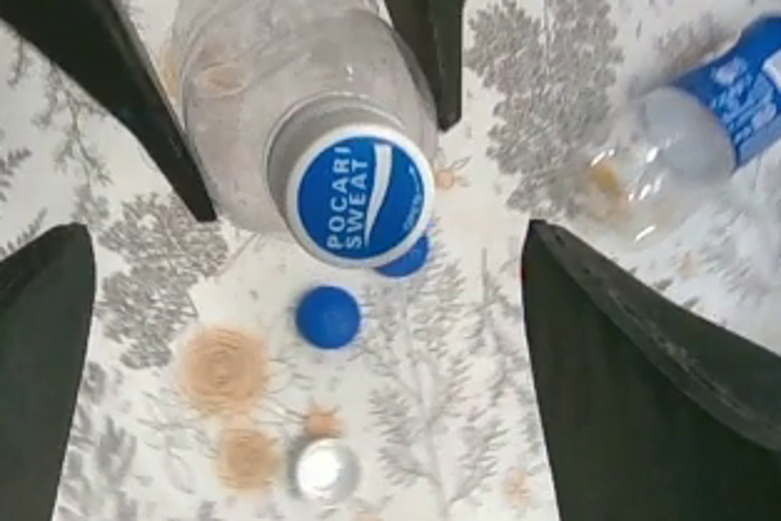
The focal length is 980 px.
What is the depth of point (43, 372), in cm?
12.0
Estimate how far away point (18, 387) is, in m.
0.110
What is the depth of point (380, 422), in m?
0.472
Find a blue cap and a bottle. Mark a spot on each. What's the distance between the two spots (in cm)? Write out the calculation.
Blue cap: pixel (330, 312), depth ≈ 46.7 cm
Bottle: pixel (702, 125), depth ≈ 47.6 cm
Difference in the image plane ≈ 20.2 cm
Depth difference = 47.6 − 46.7 = 0.9 cm
Total distance = √(difference in the image plane² + depth difference²) = √(20.2² + 0.9²) = 20.2 cm
